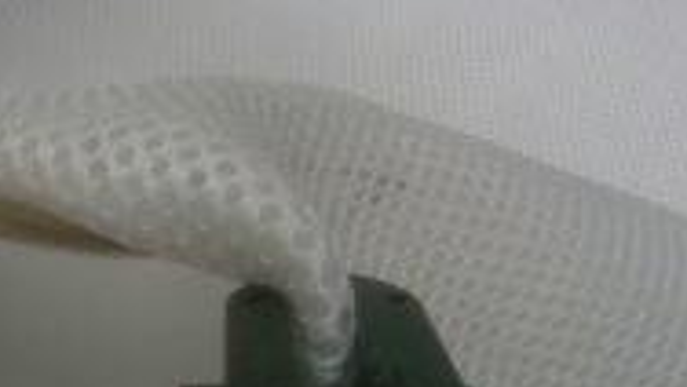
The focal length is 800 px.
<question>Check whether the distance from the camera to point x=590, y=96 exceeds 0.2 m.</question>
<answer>yes</answer>
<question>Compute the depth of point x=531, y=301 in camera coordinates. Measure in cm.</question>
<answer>roughly 15.4 cm</answer>
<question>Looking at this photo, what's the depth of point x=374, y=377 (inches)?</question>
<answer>roughly 3.3 in</answer>
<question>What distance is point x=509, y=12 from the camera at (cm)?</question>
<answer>roughly 34.3 cm</answer>
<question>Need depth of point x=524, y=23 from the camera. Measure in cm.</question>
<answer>roughly 34.0 cm</answer>
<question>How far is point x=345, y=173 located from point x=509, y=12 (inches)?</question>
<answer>roughly 8.2 in</answer>
